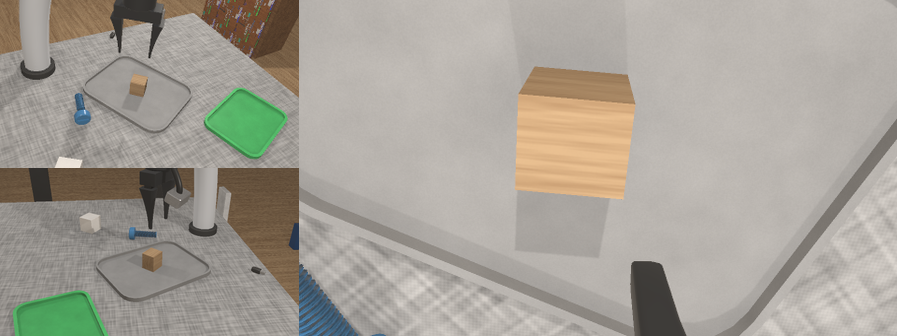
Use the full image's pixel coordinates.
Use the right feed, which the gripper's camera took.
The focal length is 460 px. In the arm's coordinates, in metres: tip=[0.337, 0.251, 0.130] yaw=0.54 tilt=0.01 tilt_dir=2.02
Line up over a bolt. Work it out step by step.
Bolt: at (326, 324)
Where the gripper would land: (532, 101)
Gap right in the image ≈ -0.098 m
Gap up in the image ≈ -0.106 m
Image right, in the arm's axes = (cos(yaw), sin(yaw)) = (cos(0.54), sin(0.54)) = (0.858, 0.514)
Image up, in the arm's axes = (-sin(yaw), cos(yaw)) = (-0.514, 0.858)
Move = gap right × image right + gap up × image up = -0.098 × (0.858, 0.514) + (-0.106) × (-0.514, 0.858) = (-0.030, -0.141) m
Goal = tip + move = (0.337, 0.251) + (-0.030, -0.141) = (0.307, 0.110) m
Length of the move = √((-0.030)² + (-0.141)²) = 0.144 m
Already lined up (within 0.02 m)? 0.144 ≥ 0.02, so no
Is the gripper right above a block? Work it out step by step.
Block: at (574, 132)
Where the gripper would land: (532, 101)
Gap right in the image ≈ 0.020 m
Gap up in the image ≈ 0.002 m
Image right, in the arm's axes = (cos(yaw), sin(yaw)) = (cos(0.54), sin(0.54)) = (0.858, 0.514)
Image up, in the arm's axes = (-sin(yaw), cos(yaw)) = (-0.514, 0.858)
Move = gap right × image right + gap up × image up = 0.020 × (0.858, 0.514) + 0.002 × (-0.514, 0.858) = (0.016, 0.012) m
Goal = tip + move = (0.337, 0.251) + (0.016, 0.012) = (0.353, 0.263) m
Length of the move = √(0.016² + 0.012²) = 0.02000 m
Lined up (within 0.02 m)? 0.02000 ≥ 0.02, so no
